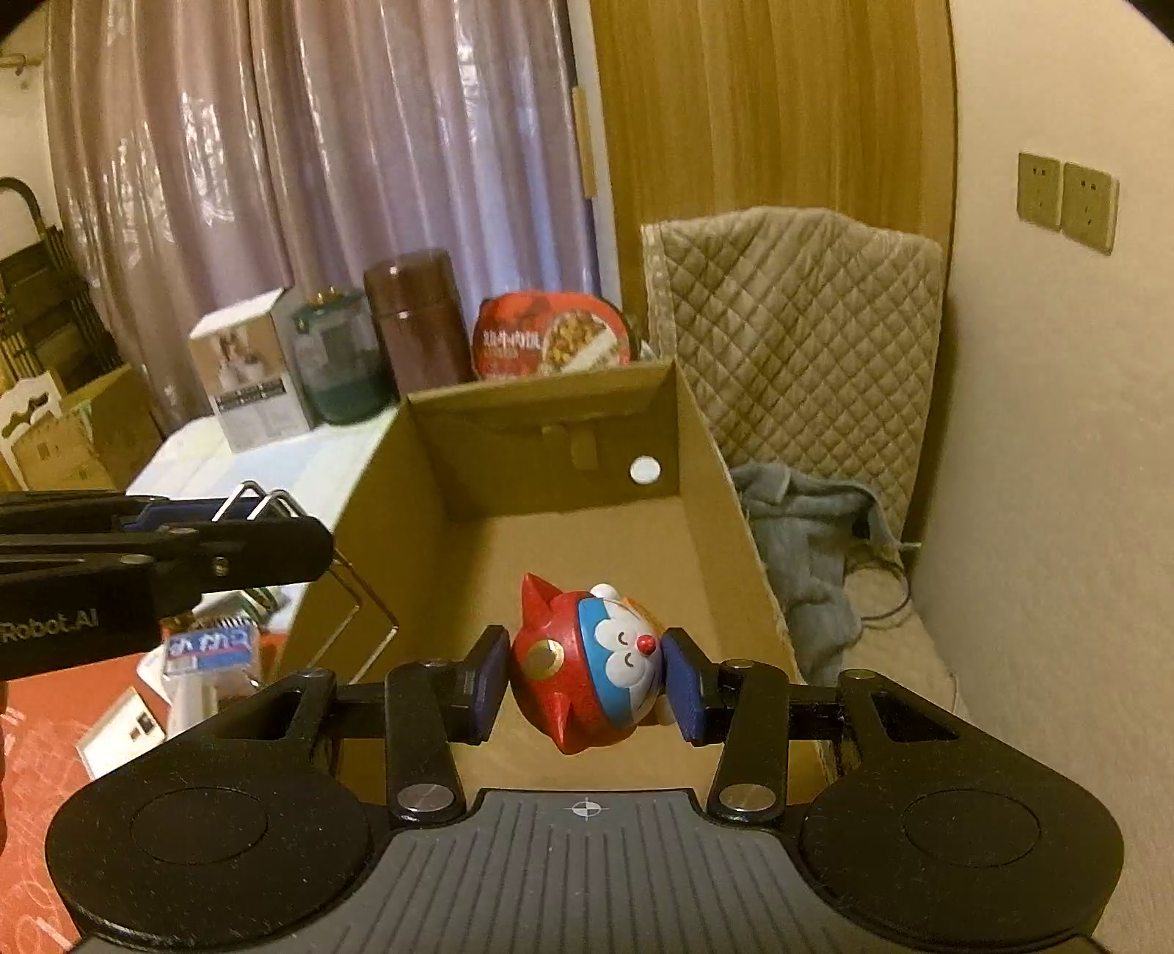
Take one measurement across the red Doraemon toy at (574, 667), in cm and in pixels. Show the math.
True size ≈ 3.5 cm
Opposite edges: (513, 659), (662, 679)
Size in the image = sqrt((662 - 513)^2 + (679 - 659)^2) = 150 px
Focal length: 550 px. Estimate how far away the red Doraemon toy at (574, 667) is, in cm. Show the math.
Distance from the camera = focal length * true size / size in the image = 550 * 3.5 / 150 = 12.8 cm
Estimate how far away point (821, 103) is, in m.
0.504
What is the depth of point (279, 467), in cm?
60.7
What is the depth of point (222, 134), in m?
1.054
